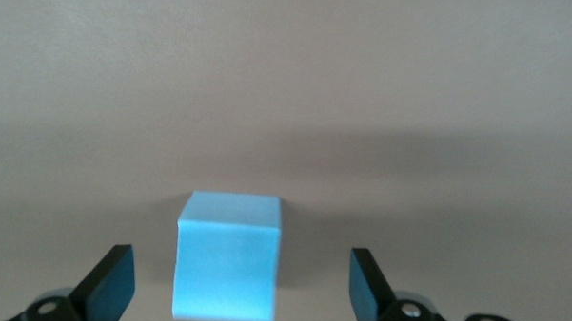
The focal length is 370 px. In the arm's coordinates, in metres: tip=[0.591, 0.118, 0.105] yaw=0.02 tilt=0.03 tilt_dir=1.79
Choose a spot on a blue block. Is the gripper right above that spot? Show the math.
Blue block: pixel (227, 248)
Where the gripper would land: (252, 205)
Gap right in the image ≈ -0.013 m
Gap up in the image ≈ -0.018 m
Image right, in the arm's axes = (cos(yaw), sin(yaw)) = (cos(0.02), sin(0.02)) = (1.000, 0.020)
Image up, in the arm's axes = (-sin(yaw), cos(yaw)) = (-0.020, 1.000)
Move = gap right × image right + gap up × image up = -0.013 × (1.000, 0.020) + (-0.018) × (-0.020, 1.000) = (-0.013, -0.018) m
New position = tip + move = (0.591, 0.118) + (-0.013, -0.018) = (0.578, 0.100) m
Length of the move = √((-0.013)² + (-0.018)²) = 0.022 m
Lined up (within 0.02 m)? 0.022 ≥ 0.02, so no
